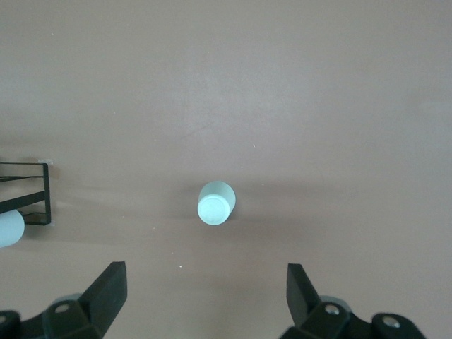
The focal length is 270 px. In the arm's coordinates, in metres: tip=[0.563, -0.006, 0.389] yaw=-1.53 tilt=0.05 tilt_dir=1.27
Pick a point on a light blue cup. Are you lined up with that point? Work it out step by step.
Light blue cup: at (217, 195)
Spot straight below the gripper: (230, 181)
Error right in the image ≈ -0.021 m
Error up in the image ≈ -0.014 m
Image right, in the arm's axes = (cos(yaw), sin(yaw)) = (cos(-1.53), sin(-1.53)) = (0.041, -0.999)
Image up, in the arm's axes = (-sin(yaw), cos(yaw)) = (0.999, 0.041)
Move = error right × image right + error up × image up = -0.021 × (0.041, -0.999) + (-0.014) × (0.999, 0.041) = (-0.015, 0.020) m
Goal = tip + move = (0.563, -0.006) + (-0.015, 0.020) = (0.548, 0.014) m
Length of the move = √((-0.015)² + 0.020²) = 0.025 m
Lined up (within 0.02 m)? 0.025 ≥ 0.02, so no
